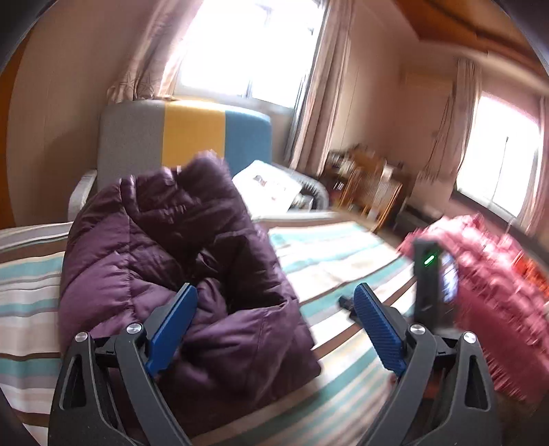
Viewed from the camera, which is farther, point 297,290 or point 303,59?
point 303,59

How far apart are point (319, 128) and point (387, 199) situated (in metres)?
0.812

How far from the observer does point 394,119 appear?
242.6cm

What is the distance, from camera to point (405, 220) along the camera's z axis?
85.55 inches

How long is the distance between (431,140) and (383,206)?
173.5 centimetres

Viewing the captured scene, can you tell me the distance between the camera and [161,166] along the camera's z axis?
0.970 metres

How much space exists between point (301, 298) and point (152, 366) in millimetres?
299

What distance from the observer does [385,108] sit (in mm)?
2233

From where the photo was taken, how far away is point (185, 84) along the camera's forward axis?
1.109 meters

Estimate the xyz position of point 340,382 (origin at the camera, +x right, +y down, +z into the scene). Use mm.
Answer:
(82, 189, 200)

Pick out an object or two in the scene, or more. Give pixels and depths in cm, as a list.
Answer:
- striped bedspread (328, 246): 52.8 cm

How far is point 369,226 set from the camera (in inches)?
54.35

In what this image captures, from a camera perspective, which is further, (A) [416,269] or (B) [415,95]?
(B) [415,95]

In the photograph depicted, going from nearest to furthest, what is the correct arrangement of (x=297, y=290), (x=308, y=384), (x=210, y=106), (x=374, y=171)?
1. (x=308, y=384)
2. (x=297, y=290)
3. (x=210, y=106)
4. (x=374, y=171)

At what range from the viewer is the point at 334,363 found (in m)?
0.225

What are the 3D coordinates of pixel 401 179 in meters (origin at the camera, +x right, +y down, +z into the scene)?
(1.667, -0.638, 2.351)

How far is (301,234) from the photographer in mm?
552

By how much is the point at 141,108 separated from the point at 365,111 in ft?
7.725
